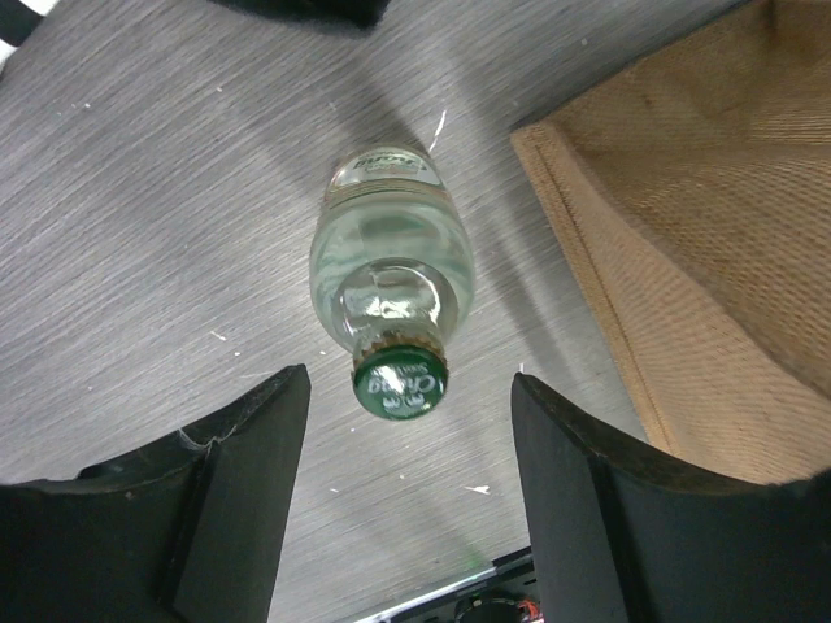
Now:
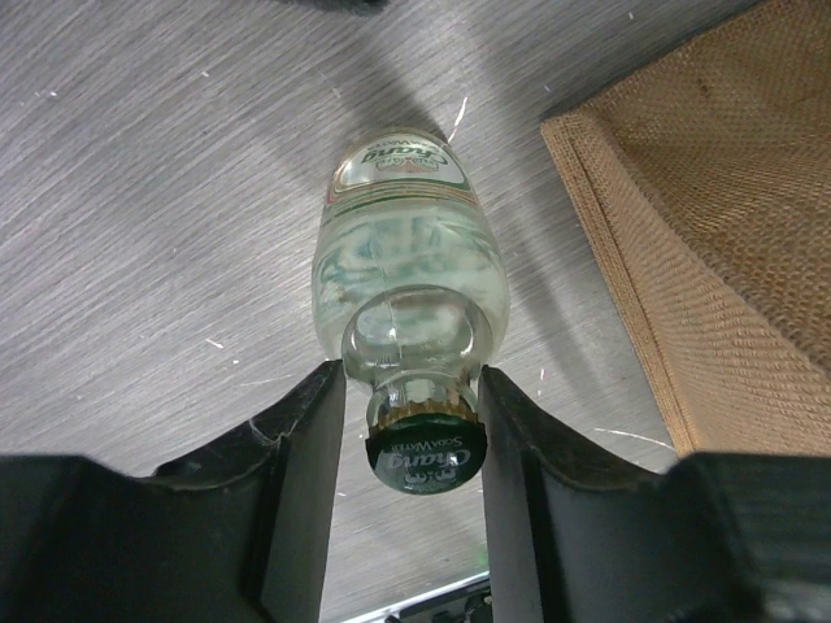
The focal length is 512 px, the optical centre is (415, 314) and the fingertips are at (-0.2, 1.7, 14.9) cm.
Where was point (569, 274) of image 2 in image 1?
[542, 272]
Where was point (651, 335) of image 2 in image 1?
[620, 330]
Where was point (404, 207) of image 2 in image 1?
[386, 197]
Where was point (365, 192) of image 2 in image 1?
[355, 189]
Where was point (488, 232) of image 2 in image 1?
[459, 223]
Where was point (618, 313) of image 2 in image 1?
[589, 309]
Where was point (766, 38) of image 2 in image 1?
[699, 60]
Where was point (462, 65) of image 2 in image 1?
[441, 83]
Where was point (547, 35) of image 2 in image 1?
[513, 58]
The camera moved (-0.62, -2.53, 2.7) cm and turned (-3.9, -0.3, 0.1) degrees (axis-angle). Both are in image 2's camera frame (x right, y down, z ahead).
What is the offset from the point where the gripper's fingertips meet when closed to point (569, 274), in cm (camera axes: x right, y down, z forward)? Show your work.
Same point in image 1: (542, 272)
Lens distortion: small
With the camera's turn undone = (542, 272) rotated by (3.9, 0.3, -0.1) degrees = (546, 236)
Shift in y = 236 − 274 = -38 px
Pixels from centre = 236 − 314 = -78 px
Depth = (focal length × move down − pixels from centre × move ahead) ÷ shift = (512 × (-2.53) − (-78) × 2.7) ÷ (-38) = (-1295.36 − (-210.6)) ÷ (-38) = -1084.76 ÷ (-38) = 28.5 cm
Right of the camera = (x − centre x) × depth ÷ focal length = (569 − 415) × 28.5 ÷ 512 = 8.6 cm
Down from the camera = (y − centre y) × depth ÷ focal length = (274 − 314) × 28.5 ÷ 512 = -2.2 cm
Offset = (right, down, depth) − fingertips = (8.6, -2.2, 28.5) − (-0.2, 1.7, 14.9) = (8.8, -3.9, 13.6) cm
Between the fingers? no
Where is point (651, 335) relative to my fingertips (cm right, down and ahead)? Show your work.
Same point in image 1: (620, 330)
Lens distortion: small
With the camera's turn undone = (620, 330) rotated by (3.9, 0.3, -0.1) degrees = (623, 295)
Shift in y = 295 − 335 = -40 px
Pixels from centre = 295 − 314 = -19 px
Depth = (focal length × move down − pixels from centre × move ahead) ÷ shift = (512 × (-2.53) − (-19) × 2.7) ÷ (-40) = (-1295.36 − (-51.3)) ÷ (-40) = -1244.06 ÷ (-40) = 31.1 cm
Right of the camera = (x − centre x) × depth ÷ focal length = (651 − 415) × 31.1 ÷ 512 = 14.3 cm
Down from the camera = (y − centre y) × depth ÷ focal length = (335 − 314) × 31.1 ÷ 512 = 1.3 cm
Offset = (right, down, depth) − fingertips = (14.3, 1.3, 31.1) − (-0.2, 1.7, 14.9) = (14.5, -0.4, 16.2) cm
Between the fingers? no
